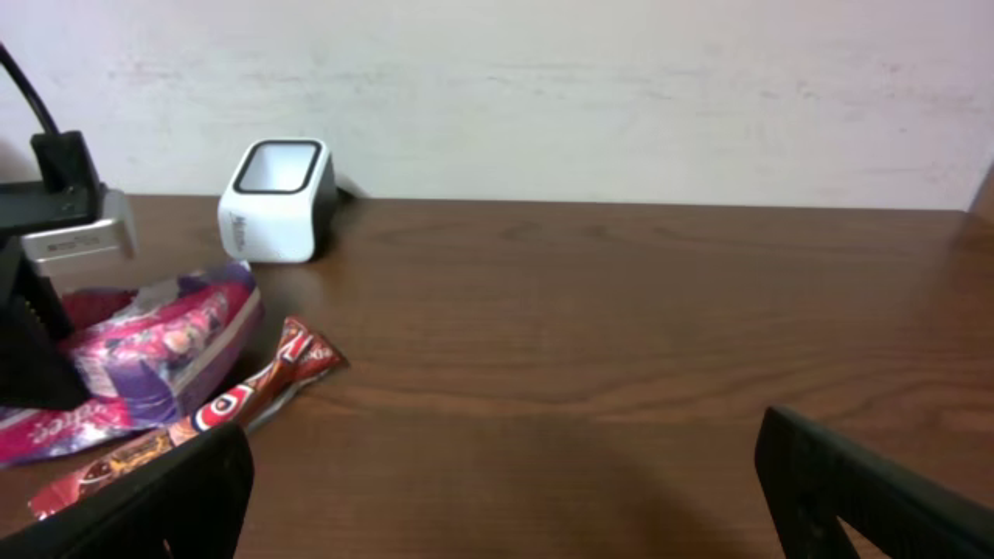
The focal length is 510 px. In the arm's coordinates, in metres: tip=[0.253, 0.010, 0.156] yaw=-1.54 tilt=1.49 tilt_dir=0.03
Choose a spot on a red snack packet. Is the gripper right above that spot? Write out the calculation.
Red snack packet: at (308, 357)
Going straight down, the gripper lands: below the image
Offset right in the image ≈ -0.124 m
Offset up in the image ≈ 0.198 m
Image right, in the arm's axes = (cos(yaw), sin(yaw)) = (cos(-1.54), sin(-1.54)) = (0.031, -1.000)
Image up, in the arm's axes = (-sin(yaw), cos(yaw)) = (1.000, 0.031)
Move = offset right * image right + offset up * image up = -0.124 * (0.031, -1.000) + 0.198 * (1.000, 0.031) = (0.194, 0.130) m
New position = tip + move = (0.253, 0.010) + (0.194, 0.130) = (0.447, 0.140) m
Length of the move = sqrt(0.194^2 + 0.130^2) = 0.234 m
Lined up (within 0.02 m)? 0.234 >= 0.02, so no
